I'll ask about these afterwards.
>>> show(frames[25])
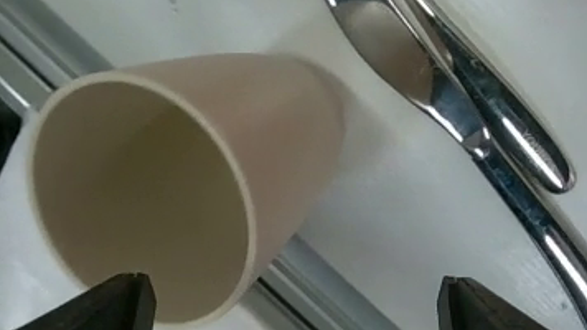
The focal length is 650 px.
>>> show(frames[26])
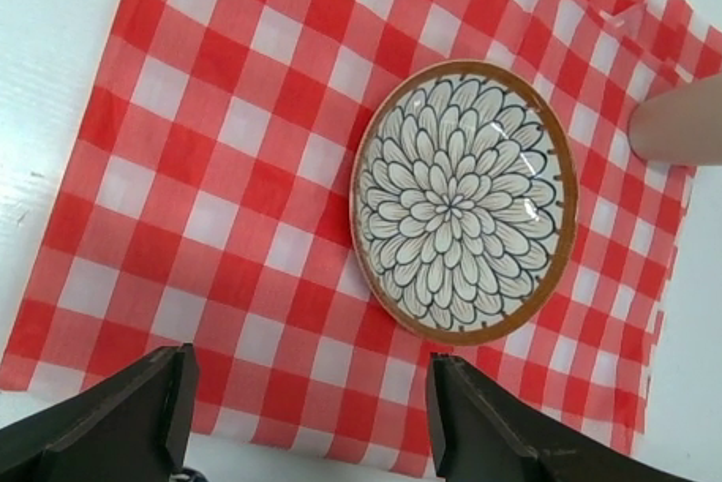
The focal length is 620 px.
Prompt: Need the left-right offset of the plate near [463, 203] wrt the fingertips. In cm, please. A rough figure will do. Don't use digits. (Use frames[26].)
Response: eleven centimetres right

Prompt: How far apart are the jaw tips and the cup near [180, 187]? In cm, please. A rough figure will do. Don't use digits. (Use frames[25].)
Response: eleven centimetres

